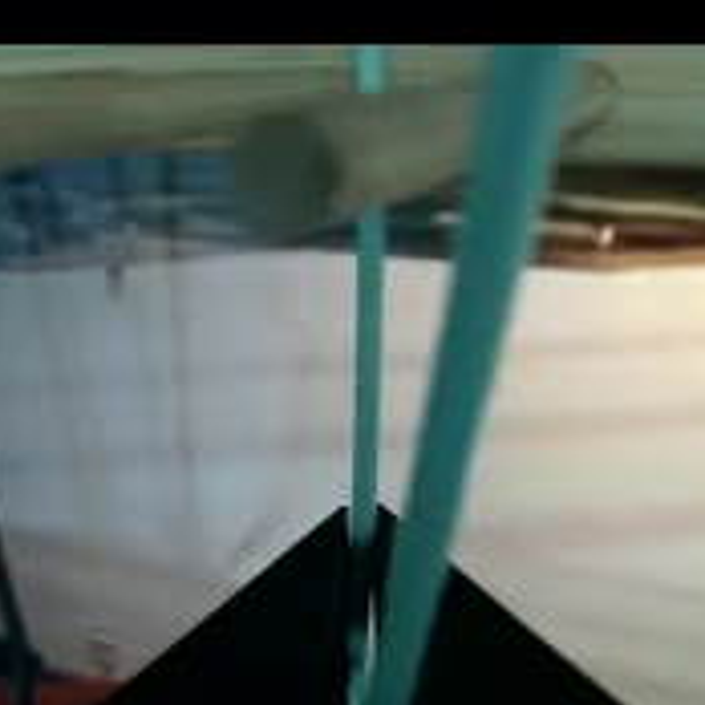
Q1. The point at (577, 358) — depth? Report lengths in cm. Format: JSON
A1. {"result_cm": 19.3}

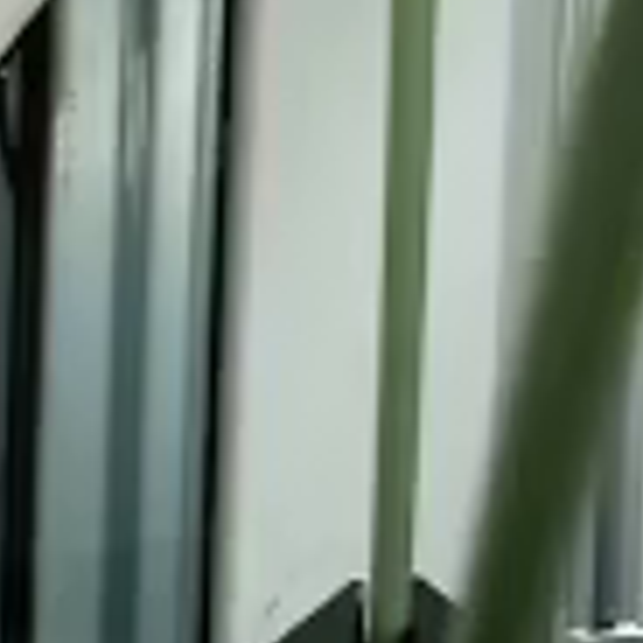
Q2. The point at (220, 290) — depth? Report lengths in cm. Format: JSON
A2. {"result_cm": 37.3}

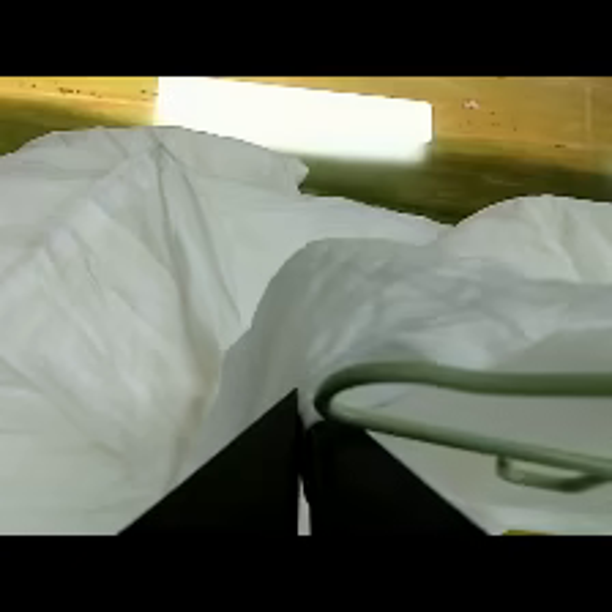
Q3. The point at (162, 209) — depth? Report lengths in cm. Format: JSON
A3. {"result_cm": 34.5}

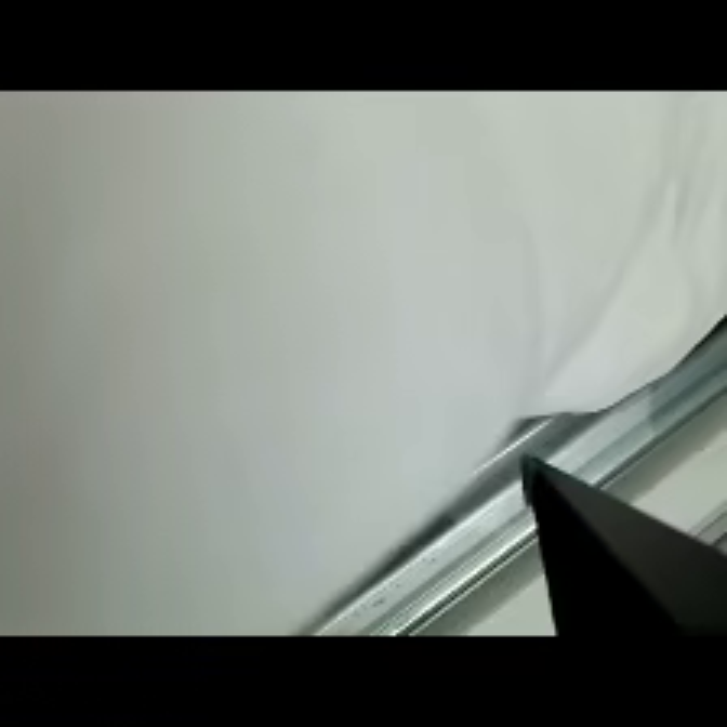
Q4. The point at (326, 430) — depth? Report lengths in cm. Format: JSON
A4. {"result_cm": 22.8}

